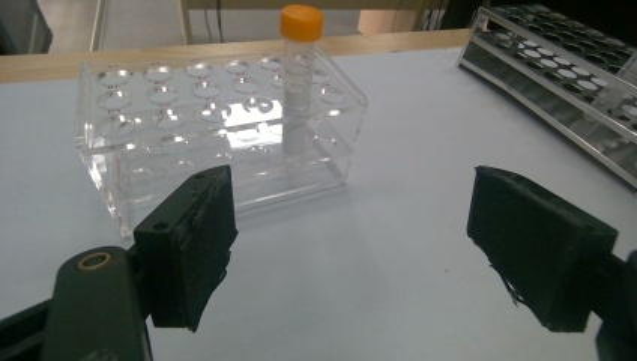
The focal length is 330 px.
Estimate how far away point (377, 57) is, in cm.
41.1
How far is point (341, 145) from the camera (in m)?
0.221
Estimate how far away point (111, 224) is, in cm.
20.2
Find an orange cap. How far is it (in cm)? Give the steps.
Pixel: (301, 17)
Edge pixels: (281, 23), (322, 23)
Size in the image = 322 - 281 = 41 px
True size ≈ 1.9 cm
Distance from the camera = focal length × true size / size in the image = 330 × 1.9 / 41 = 15.3 cm
